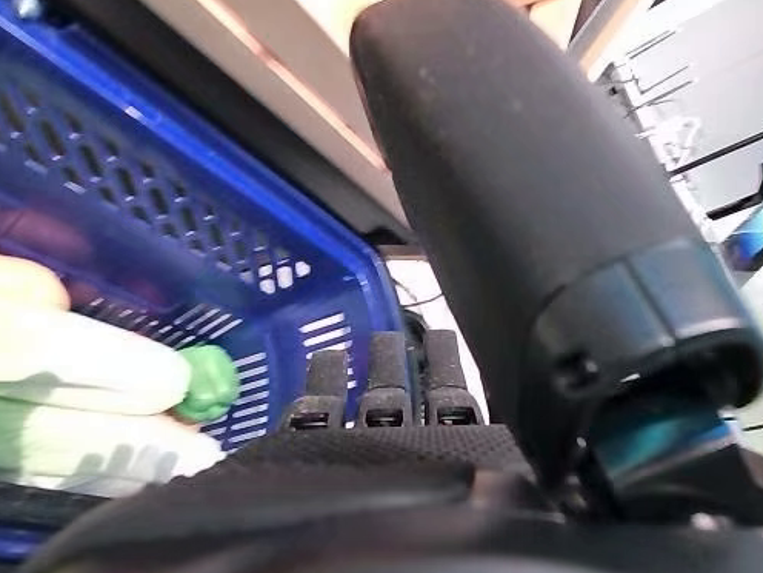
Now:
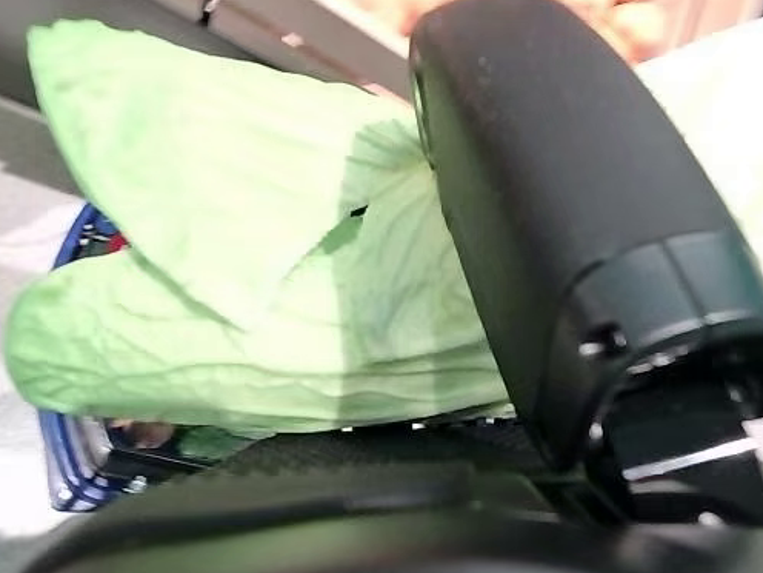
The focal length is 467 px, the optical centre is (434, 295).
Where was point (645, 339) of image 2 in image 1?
moved
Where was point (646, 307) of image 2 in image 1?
moved
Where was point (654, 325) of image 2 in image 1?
moved
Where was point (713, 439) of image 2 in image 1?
on the gripper
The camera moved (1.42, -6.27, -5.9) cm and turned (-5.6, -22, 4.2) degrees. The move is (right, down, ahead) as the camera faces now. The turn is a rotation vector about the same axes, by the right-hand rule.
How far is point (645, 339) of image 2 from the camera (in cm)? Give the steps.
Match in image 1: it moved, so can't triangulate
Estimated depth ≈ 4.7 cm
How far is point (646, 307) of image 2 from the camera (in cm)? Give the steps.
Match in image 1: it moved, so can't triangulate
Estimated depth ≈ 4.8 cm
